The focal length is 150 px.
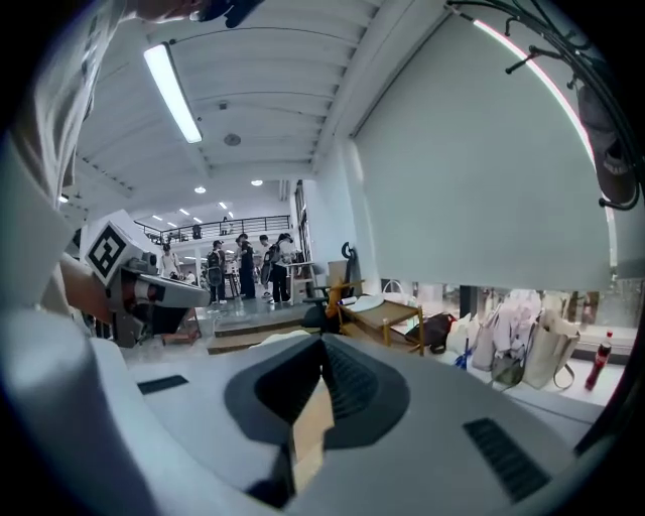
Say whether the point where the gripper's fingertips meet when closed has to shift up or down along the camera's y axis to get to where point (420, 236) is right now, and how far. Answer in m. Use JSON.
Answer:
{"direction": "up", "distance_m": 0.233}

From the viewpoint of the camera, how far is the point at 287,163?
250.8 centimetres

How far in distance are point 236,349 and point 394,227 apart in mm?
2335

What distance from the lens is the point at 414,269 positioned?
113.8 centimetres

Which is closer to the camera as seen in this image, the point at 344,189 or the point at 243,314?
the point at 344,189

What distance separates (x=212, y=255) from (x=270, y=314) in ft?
7.498

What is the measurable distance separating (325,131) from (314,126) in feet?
0.628

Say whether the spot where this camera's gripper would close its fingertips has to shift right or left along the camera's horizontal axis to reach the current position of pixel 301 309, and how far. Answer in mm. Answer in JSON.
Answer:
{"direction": "left", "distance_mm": 398}

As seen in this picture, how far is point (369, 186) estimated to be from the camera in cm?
155.9

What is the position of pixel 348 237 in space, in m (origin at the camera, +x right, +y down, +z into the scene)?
(0.273, -0.265, 1.769)

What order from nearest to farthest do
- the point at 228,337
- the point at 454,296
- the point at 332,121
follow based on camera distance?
the point at 454,296 → the point at 332,121 → the point at 228,337

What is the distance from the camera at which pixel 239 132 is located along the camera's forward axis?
1.562 metres

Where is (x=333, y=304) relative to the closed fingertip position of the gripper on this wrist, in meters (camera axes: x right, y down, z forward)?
(0.082, 0.370, 1.282)

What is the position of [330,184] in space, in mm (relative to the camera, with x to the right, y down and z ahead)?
(73, -1101, 2096)

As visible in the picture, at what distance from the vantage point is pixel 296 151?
7.409 ft

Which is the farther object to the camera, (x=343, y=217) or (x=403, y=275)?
(x=343, y=217)

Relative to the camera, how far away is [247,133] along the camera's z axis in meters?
1.628

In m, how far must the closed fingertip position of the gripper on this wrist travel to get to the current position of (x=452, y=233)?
1.090

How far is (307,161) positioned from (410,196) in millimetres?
2303

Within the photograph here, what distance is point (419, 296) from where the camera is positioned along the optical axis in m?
1.535

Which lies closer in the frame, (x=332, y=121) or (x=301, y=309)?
(x=332, y=121)

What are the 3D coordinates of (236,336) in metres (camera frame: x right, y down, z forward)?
(-1.313, 1.130, 1.925)

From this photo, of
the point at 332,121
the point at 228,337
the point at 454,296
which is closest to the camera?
the point at 454,296

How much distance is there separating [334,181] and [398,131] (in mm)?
1085

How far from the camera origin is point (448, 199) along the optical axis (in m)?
0.770

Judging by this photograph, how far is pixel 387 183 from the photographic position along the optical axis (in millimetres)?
1288

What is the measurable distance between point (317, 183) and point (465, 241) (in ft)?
8.254
